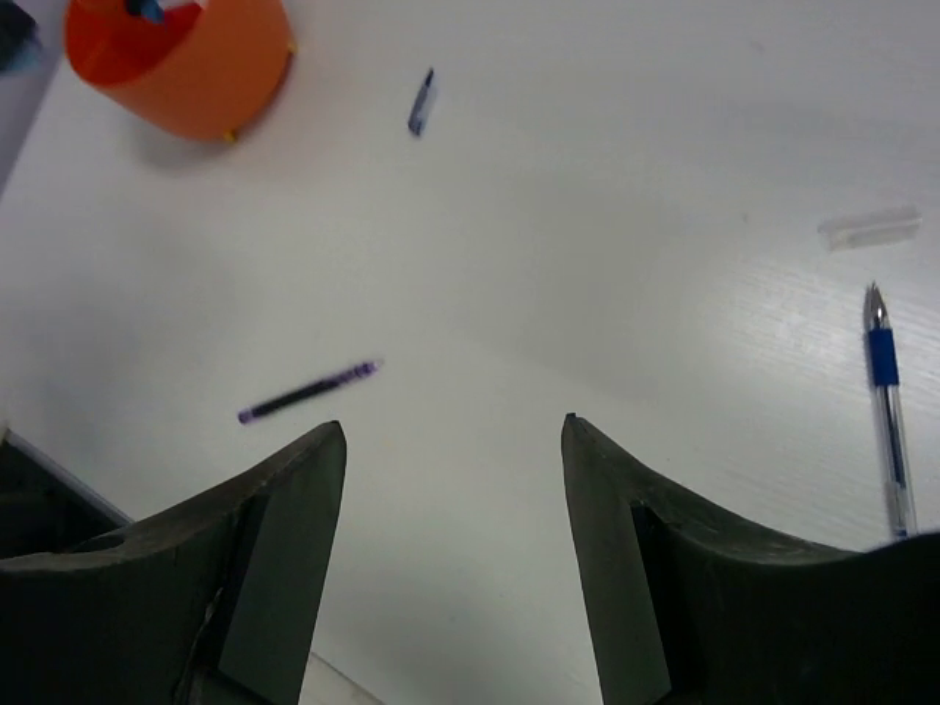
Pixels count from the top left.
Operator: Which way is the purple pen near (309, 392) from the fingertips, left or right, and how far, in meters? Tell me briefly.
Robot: Probably 0.11 metres to the left.
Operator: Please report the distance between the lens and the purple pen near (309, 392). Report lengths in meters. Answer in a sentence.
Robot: The camera is 0.41 metres from the purple pen near (309, 392).
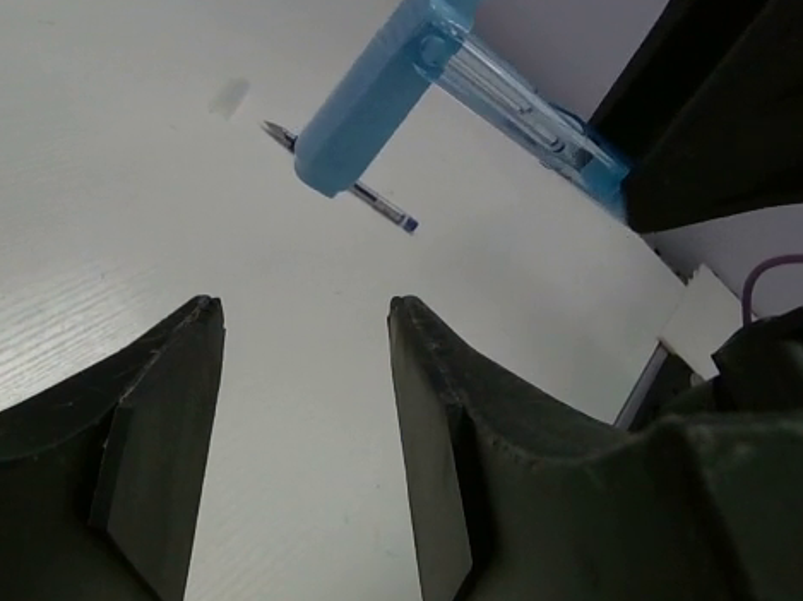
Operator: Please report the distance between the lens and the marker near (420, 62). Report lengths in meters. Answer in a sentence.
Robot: The camera is 0.13 metres from the marker near (420, 62).
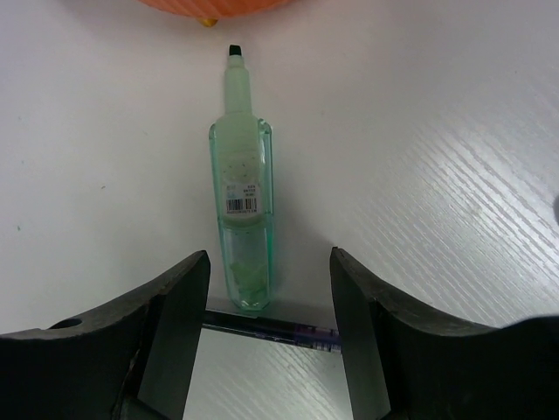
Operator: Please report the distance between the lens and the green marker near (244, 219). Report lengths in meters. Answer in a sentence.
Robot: The camera is 0.15 metres from the green marker near (244, 219).
